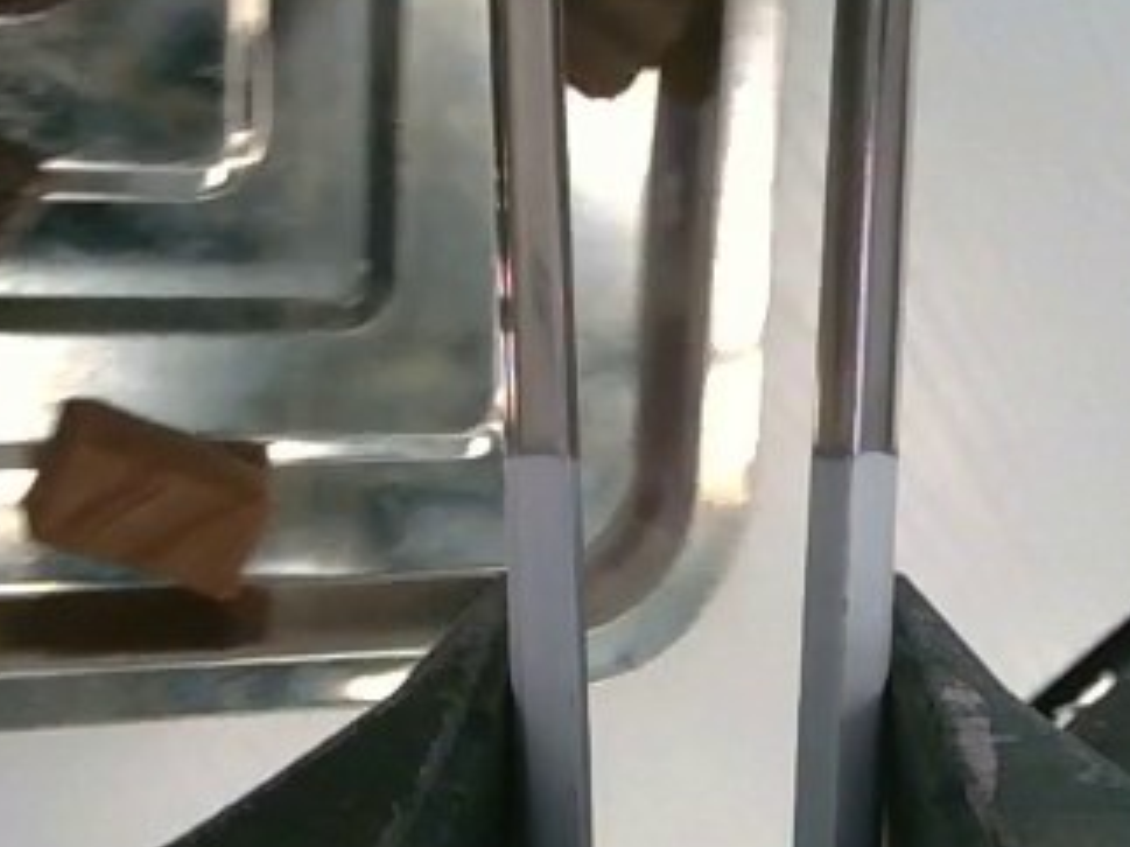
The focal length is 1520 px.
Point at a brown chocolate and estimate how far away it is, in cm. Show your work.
Pixel: (148, 502)
Endpoints: (40, 461), (260, 531)
Size in the image = sqrt((260 - 40)**2 + (531 - 461)**2) = 231 px
Actual size ~ 3.5 cm
Depth = focal length * actual size / size in the image = 1520 * 3.5 / 231 = 23.0 cm
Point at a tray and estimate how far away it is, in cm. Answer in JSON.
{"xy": [239, 292], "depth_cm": 24.6}
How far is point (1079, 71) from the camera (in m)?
0.287
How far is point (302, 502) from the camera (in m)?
0.257
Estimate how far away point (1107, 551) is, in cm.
31.4
